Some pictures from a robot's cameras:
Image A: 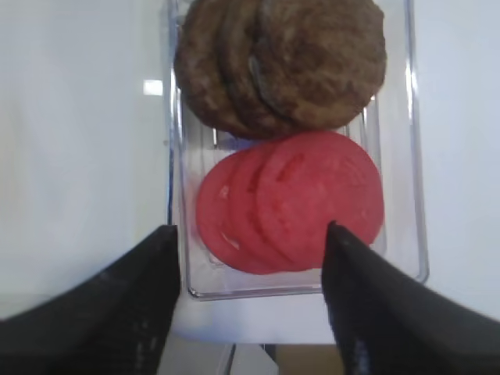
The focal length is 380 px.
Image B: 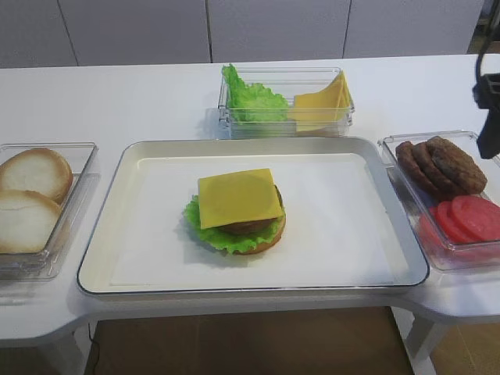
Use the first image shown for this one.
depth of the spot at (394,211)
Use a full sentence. The picture puts the spot at (394,211) at a depth of 10.2 inches.
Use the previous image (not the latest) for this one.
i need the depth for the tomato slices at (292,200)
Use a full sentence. The range from the camera to the tomato slices at (292,200) is 9.1 inches.
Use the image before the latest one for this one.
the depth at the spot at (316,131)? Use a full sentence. The estimated depth of the spot at (316,131) from the camera is 9.2 inches.
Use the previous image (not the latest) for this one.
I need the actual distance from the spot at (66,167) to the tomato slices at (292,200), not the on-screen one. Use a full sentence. The spot at (66,167) and the tomato slices at (292,200) are 6.2 inches apart.
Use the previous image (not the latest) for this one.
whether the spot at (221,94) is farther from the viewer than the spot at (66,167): no
